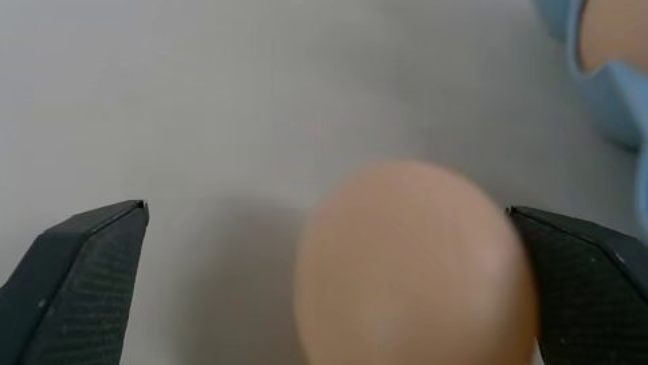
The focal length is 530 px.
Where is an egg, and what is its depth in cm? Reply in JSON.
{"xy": [417, 313], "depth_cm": 7.7}
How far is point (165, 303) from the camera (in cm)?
11.0
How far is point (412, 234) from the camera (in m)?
0.08
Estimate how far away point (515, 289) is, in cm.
8.2
